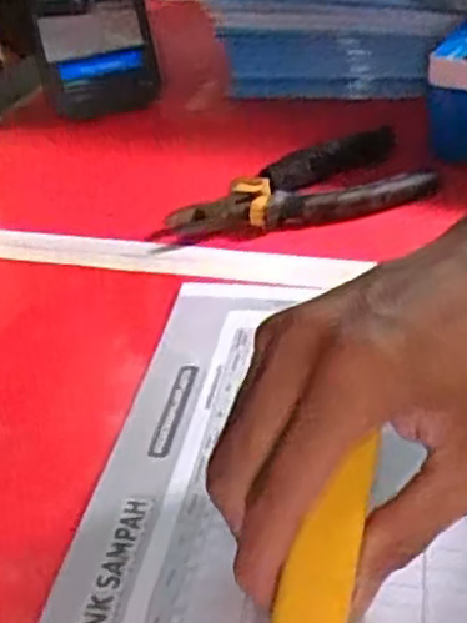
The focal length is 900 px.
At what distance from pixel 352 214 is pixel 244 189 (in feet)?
0.21

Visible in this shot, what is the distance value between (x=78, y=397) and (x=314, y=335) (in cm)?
17.2

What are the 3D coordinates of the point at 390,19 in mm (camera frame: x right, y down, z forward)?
(107, -198, 639)

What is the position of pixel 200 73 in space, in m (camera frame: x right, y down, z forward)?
(-0.026, -0.183, 0.718)

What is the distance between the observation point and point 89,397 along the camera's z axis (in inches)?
15.63

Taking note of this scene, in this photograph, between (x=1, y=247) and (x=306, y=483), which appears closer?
(x=306, y=483)

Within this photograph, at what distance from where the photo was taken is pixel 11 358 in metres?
0.43

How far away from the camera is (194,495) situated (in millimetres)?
339

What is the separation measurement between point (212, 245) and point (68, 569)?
234 mm

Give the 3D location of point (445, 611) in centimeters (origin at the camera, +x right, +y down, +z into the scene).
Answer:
(6.9, 9.8, 28.8)

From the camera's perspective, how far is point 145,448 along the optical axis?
361 mm

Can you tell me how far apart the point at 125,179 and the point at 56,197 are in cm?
5.1

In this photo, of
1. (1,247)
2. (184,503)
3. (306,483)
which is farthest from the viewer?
(1,247)

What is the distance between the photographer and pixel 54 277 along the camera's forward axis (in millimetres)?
488

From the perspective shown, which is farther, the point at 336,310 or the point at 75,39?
the point at 75,39

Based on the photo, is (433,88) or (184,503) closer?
(184,503)

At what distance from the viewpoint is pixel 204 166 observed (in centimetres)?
64.3

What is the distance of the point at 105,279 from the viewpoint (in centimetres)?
48.4

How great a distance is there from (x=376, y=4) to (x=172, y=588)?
1.542 ft

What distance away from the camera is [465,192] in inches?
20.82

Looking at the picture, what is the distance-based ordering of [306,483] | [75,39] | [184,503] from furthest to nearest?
[75,39] → [184,503] → [306,483]

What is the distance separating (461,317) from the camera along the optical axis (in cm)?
26.6

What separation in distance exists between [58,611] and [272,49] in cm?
48.1
